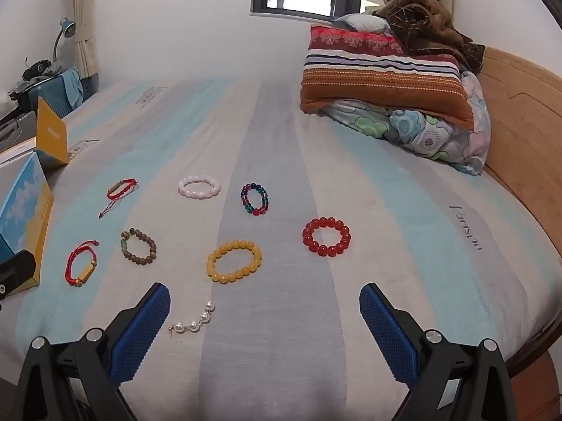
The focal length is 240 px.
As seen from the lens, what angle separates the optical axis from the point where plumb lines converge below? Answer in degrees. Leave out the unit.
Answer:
51
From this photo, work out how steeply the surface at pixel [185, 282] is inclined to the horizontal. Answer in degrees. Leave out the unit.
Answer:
0
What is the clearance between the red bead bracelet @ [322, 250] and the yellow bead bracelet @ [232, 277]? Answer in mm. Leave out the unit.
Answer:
67
